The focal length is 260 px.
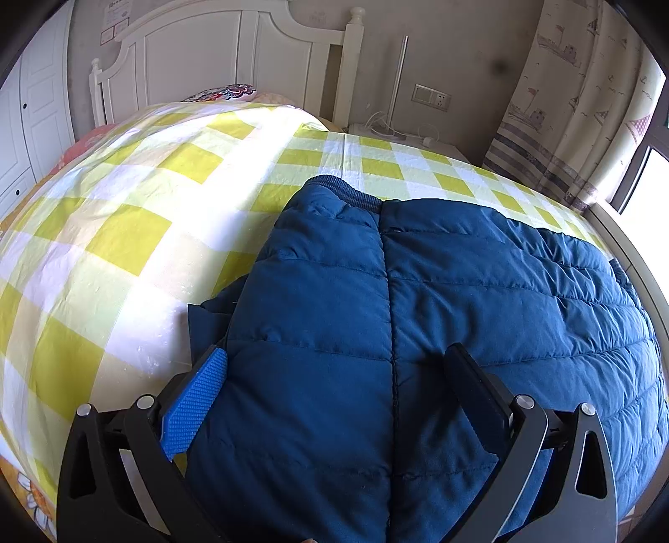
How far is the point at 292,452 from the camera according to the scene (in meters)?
0.076

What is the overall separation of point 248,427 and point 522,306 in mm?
153

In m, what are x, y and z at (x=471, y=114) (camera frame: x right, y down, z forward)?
(0.602, -0.724, 0.864)

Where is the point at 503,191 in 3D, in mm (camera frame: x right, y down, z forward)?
(280, -143, 352)

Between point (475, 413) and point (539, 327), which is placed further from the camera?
point (539, 327)

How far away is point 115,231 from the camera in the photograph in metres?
0.133

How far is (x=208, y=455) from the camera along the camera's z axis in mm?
70

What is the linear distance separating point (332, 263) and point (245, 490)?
0.364ft

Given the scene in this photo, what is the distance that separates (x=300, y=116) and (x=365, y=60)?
0.710 metres

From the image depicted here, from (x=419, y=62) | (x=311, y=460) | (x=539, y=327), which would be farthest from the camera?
(x=419, y=62)

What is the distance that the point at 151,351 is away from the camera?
0.380 ft

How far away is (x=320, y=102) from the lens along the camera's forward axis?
34.26 inches

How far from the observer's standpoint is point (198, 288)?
0.514ft

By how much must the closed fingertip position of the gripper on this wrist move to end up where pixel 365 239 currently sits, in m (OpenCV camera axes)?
(0.017, -0.056, 0.018)

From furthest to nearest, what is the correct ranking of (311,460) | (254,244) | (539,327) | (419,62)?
1. (419,62)
2. (254,244)
3. (539,327)
4. (311,460)

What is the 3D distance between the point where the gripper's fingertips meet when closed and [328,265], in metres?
0.041

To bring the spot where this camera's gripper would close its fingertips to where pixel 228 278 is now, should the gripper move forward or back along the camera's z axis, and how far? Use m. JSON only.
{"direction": "forward", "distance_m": 0.039}

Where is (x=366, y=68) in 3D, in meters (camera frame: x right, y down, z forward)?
(0.118, -0.827, 0.772)

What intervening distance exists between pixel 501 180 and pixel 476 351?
0.436 m

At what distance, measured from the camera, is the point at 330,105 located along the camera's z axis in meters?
0.879

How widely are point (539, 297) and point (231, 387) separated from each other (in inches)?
7.03

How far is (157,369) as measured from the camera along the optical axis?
4.45 inches

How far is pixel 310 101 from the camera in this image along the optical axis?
34.11 inches

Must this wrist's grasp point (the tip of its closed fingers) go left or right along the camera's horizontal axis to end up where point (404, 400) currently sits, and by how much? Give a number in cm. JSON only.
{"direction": "right", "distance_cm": 2.8}

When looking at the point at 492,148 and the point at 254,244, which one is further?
the point at 492,148

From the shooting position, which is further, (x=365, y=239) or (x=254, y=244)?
(x=254, y=244)

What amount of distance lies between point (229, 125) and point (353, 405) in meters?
0.334
